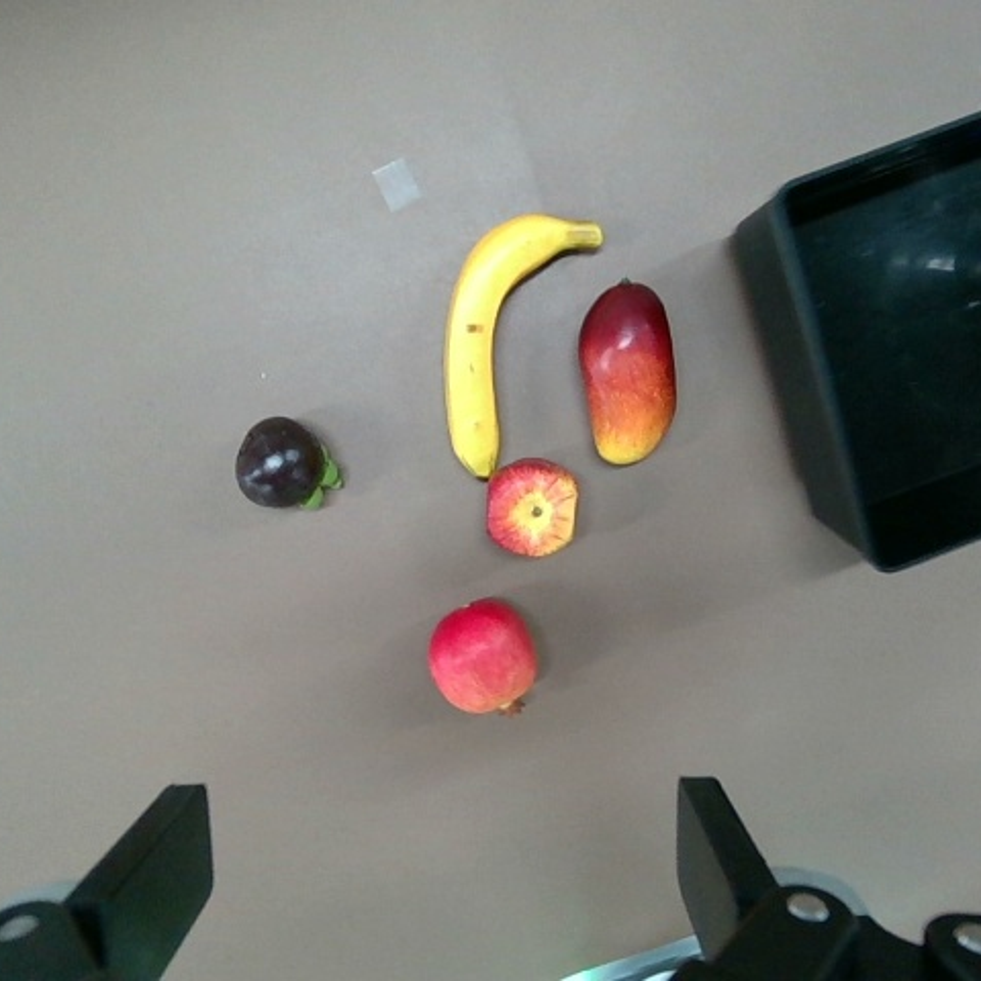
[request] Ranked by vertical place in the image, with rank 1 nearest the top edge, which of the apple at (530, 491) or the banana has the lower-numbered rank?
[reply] The banana
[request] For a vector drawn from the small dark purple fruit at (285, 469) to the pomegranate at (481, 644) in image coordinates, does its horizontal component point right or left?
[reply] Right
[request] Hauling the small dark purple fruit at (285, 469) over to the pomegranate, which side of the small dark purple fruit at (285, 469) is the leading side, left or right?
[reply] Right
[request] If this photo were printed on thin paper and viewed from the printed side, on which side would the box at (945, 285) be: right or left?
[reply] Right
